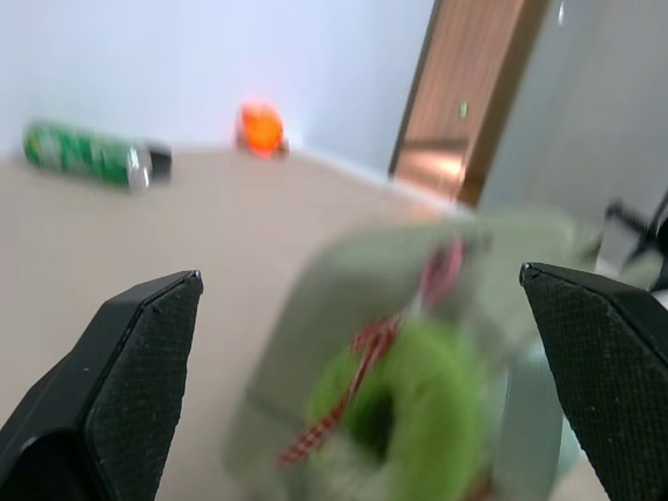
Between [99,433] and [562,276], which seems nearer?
[99,433]

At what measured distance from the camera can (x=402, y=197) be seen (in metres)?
0.824

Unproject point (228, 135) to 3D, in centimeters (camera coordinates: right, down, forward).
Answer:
(-19.5, -21.4, 85.5)

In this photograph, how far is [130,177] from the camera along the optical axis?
1.811ft

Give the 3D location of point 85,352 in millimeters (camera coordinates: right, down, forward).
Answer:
(-36, 15, 65)

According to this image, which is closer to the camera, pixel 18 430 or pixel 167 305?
pixel 18 430

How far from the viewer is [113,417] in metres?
0.061

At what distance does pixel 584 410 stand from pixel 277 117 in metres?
0.882

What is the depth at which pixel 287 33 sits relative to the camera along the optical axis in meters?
0.860

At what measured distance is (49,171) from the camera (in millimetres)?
559

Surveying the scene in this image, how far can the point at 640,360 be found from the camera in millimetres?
66

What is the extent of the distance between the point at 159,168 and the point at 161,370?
581 millimetres

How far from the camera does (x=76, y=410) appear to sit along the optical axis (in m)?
0.056

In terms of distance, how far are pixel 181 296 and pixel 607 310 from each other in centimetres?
7.6

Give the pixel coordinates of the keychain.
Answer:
(416,415)

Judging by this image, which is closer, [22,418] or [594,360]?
[22,418]

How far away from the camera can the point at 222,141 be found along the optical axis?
85.1 cm

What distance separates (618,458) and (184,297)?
0.081 m
